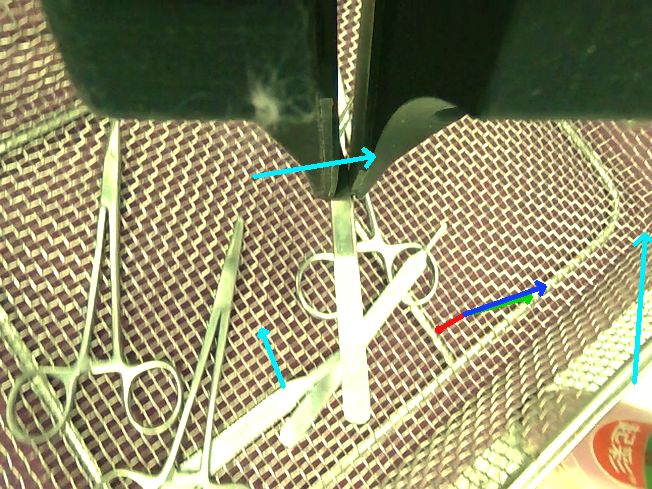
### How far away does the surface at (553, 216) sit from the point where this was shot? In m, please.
0.228 metres

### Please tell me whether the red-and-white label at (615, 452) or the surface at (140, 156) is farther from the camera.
The surface at (140, 156)

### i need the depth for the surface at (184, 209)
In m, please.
0.190 metres

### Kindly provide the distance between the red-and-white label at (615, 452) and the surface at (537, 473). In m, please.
0.042 metres

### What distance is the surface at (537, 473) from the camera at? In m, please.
0.131 metres

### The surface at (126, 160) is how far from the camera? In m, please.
0.190 metres

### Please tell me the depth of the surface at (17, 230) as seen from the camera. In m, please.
0.175 metres

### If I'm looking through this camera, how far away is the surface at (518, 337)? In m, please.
0.208 metres

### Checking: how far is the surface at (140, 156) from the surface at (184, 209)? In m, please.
0.034 metres

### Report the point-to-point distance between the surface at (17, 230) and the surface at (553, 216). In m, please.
0.273 metres

